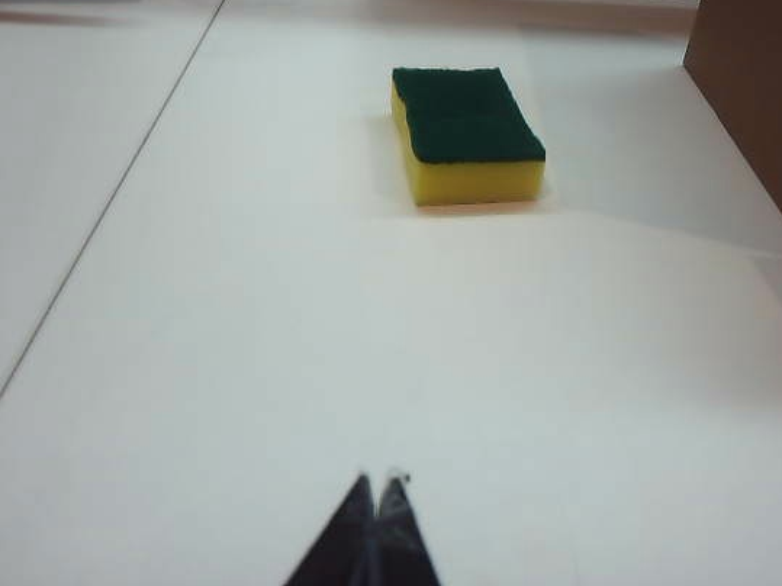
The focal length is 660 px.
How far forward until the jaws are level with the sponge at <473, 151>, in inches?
10.1 inches.
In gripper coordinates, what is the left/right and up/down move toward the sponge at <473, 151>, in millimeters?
23 millimeters to the right and 46 millimeters down.
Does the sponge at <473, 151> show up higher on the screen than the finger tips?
Yes.
